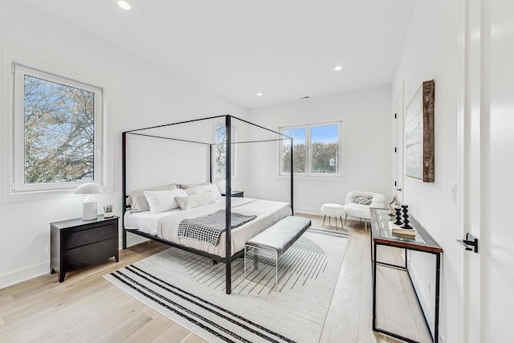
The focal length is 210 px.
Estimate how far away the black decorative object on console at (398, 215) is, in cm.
188.9
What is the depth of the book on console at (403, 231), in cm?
164.7
